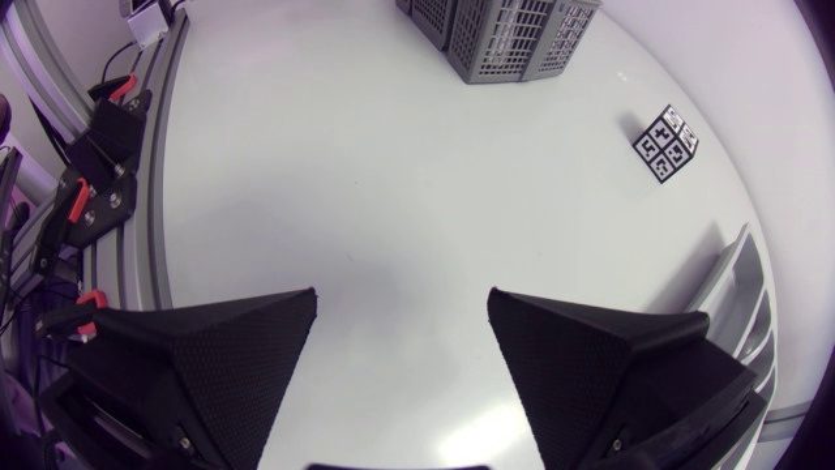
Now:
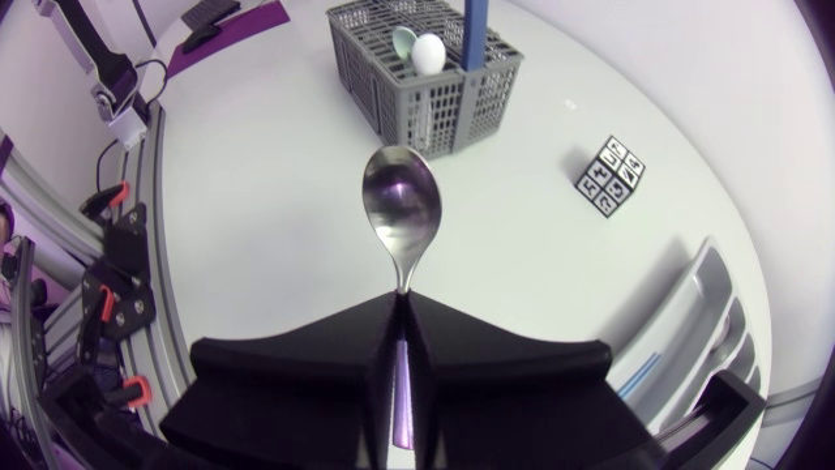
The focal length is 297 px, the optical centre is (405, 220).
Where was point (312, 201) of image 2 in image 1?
[361, 101]
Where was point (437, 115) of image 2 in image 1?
[520, 31]
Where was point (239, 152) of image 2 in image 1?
[275, 50]
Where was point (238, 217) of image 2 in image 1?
[264, 110]
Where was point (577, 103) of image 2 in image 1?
[628, 76]
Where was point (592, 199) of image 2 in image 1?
[649, 161]
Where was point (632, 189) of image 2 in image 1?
[690, 155]
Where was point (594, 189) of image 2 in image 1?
[652, 151]
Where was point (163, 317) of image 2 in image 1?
[146, 217]
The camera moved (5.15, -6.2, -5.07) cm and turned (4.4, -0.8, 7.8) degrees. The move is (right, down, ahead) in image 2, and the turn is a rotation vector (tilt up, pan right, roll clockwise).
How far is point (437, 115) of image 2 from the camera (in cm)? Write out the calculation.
Same point in image 1: (520, 31)
Lens distortion: too large to triangulate
Estimated depth ≈ 27.8 cm
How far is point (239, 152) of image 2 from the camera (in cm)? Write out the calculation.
Same point in image 1: (275, 50)
Lens distortion: too large to triangulate
Estimated depth ≈ 34.8 cm
